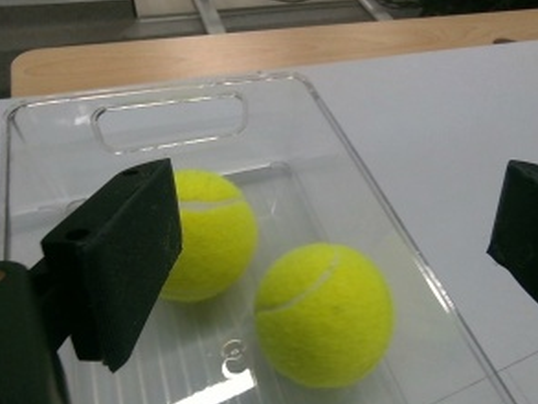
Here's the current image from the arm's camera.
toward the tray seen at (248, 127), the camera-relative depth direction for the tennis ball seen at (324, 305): farther
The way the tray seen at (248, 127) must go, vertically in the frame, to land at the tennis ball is down.
